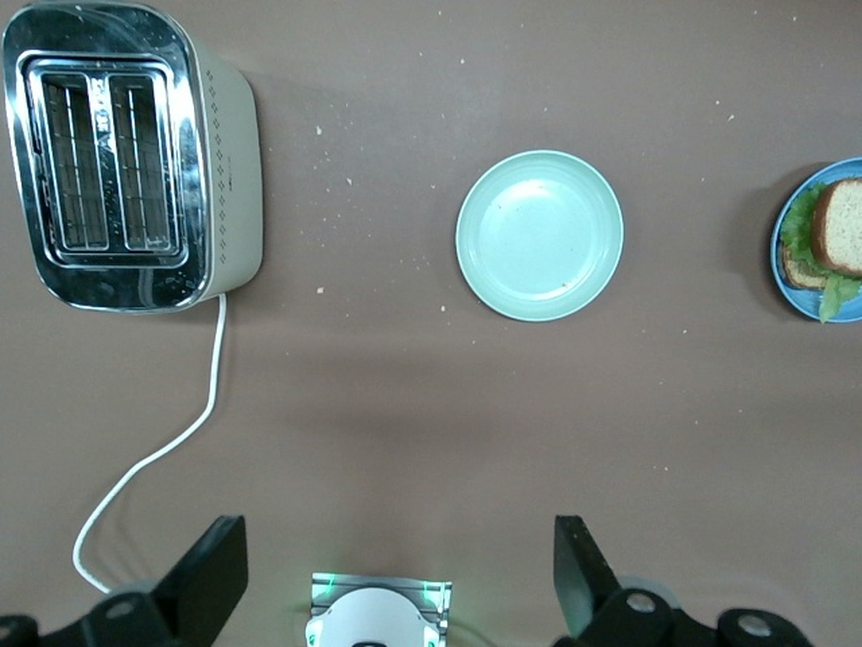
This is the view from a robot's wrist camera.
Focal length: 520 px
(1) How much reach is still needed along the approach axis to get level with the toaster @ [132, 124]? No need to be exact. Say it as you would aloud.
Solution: Two hundred ninety-three millimetres.
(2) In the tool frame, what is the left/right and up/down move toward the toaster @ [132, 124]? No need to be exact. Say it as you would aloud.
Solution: Two hundred forty-seven millimetres to the left, two hundred eleven millimetres up.
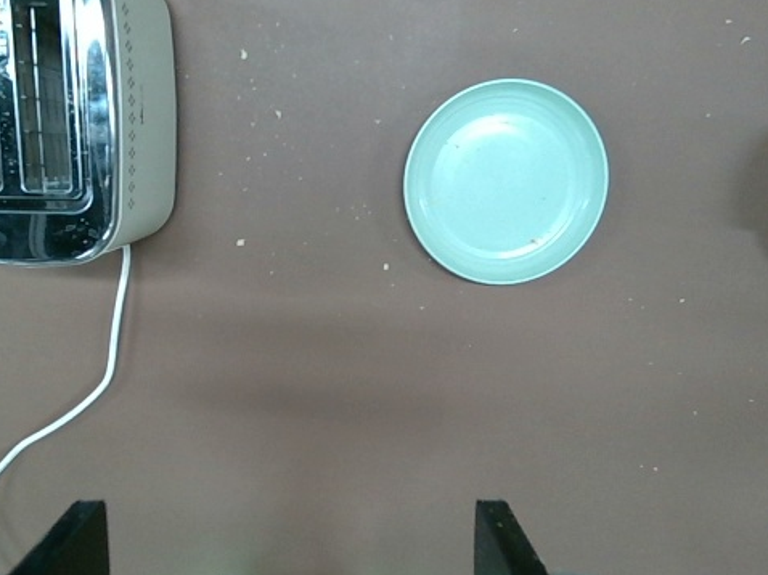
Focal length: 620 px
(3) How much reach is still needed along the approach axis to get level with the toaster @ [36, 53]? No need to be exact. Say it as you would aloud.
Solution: Three hundred five millimetres.
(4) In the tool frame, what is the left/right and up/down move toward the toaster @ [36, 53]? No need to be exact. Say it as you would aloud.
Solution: Two hundred seven millimetres to the left, two hundred millimetres up.
